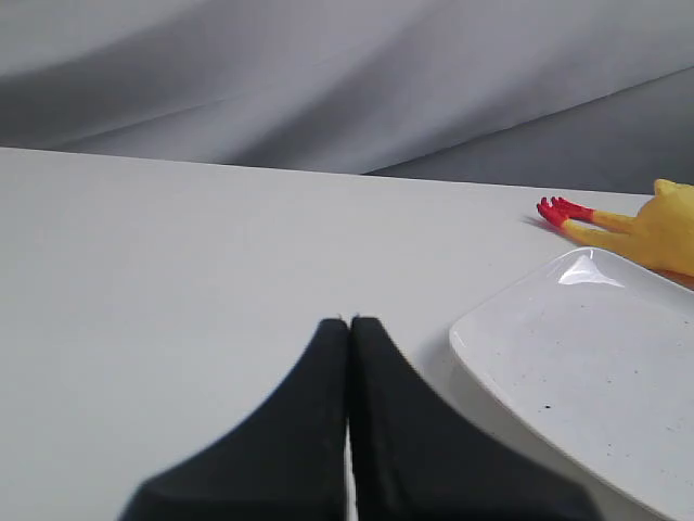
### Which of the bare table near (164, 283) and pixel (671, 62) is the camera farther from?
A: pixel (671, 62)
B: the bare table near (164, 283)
A

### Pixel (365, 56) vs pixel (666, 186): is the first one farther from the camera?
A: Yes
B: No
A

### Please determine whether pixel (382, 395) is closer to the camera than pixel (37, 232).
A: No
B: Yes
B

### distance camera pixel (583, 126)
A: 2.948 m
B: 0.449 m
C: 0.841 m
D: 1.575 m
C

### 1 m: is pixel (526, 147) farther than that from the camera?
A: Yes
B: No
B

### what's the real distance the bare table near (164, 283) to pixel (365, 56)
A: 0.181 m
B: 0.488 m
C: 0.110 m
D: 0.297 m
B

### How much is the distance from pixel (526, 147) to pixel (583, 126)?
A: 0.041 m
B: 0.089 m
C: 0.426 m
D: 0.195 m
B

